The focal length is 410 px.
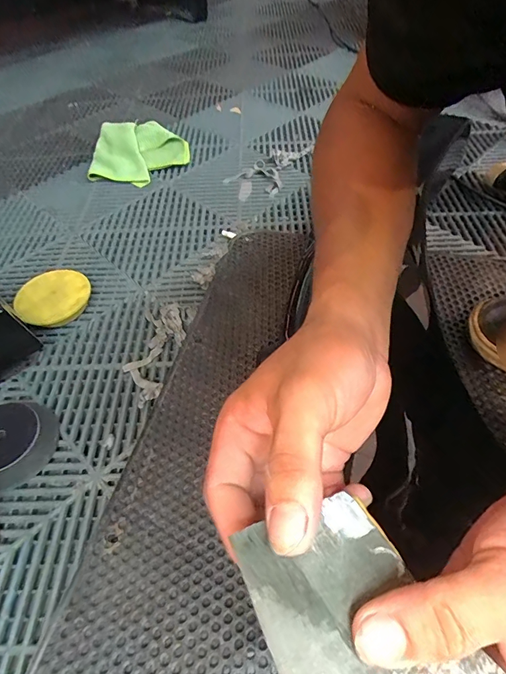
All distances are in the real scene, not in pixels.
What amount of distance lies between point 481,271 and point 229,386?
389mm

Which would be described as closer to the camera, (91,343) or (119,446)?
(119,446)

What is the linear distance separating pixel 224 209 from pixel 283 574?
0.635 metres

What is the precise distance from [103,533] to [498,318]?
487mm

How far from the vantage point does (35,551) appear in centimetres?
38.0

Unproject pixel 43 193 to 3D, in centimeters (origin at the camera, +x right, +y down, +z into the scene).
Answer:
(-38.6, -26.4, 74.8)

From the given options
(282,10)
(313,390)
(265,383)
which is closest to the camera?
(313,390)

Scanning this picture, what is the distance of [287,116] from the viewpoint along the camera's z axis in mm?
925

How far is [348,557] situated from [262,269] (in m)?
0.453

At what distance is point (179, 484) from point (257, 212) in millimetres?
473

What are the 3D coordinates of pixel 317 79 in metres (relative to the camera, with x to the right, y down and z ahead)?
(0.167, -0.665, 1.050)

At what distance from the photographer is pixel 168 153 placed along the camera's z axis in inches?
31.56

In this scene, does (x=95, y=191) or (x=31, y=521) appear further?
(x=95, y=191)

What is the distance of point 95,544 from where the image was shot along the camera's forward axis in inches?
14.46

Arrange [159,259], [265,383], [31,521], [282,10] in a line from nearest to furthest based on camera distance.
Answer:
[265,383]
[31,521]
[159,259]
[282,10]

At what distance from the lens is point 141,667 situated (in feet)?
1.021

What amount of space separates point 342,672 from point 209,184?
73.6 cm

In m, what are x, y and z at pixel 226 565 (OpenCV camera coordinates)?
(-0.023, 0.198, 0.353)

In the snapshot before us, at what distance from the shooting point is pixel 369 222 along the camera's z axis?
0.274 m

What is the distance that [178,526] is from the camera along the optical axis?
0.377 m

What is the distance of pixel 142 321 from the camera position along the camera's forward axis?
1.828 feet

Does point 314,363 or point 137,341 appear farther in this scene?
point 137,341

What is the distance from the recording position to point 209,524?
14.86 inches
